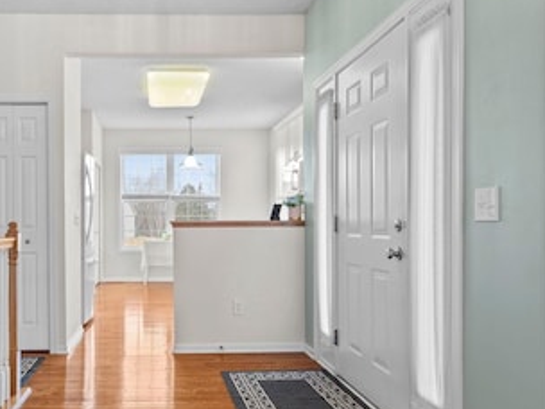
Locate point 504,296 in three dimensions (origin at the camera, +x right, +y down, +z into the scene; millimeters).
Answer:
(749, 310, 2117)

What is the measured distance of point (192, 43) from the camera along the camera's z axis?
179 inches

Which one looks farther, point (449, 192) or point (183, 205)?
point (183, 205)

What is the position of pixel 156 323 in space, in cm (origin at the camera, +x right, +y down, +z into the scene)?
(-117, 120, 578)

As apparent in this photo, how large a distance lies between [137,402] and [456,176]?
2076 mm

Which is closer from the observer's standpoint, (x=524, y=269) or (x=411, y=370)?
(x=524, y=269)

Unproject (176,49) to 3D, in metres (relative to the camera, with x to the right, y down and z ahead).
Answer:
(-0.75, -1.19, 4.52)

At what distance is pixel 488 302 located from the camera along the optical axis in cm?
221

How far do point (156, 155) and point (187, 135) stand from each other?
0.60 m

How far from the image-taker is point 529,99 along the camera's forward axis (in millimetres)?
2007

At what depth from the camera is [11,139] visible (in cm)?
431

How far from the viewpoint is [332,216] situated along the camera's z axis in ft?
13.4

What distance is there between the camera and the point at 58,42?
4.37m

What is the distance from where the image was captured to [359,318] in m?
3.55

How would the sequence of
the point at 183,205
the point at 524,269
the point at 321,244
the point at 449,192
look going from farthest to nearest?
the point at 183,205
the point at 321,244
the point at 449,192
the point at 524,269

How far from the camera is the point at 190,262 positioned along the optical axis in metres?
4.55

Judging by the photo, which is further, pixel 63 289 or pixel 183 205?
pixel 183 205

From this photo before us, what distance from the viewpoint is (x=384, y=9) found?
3.15 m

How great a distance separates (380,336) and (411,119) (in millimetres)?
1145

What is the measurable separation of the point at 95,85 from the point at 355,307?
4363mm

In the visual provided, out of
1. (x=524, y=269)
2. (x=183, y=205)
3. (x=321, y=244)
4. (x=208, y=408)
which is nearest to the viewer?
(x=524, y=269)

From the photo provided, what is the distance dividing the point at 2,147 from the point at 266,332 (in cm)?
251

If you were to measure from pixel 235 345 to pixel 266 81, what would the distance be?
3274mm
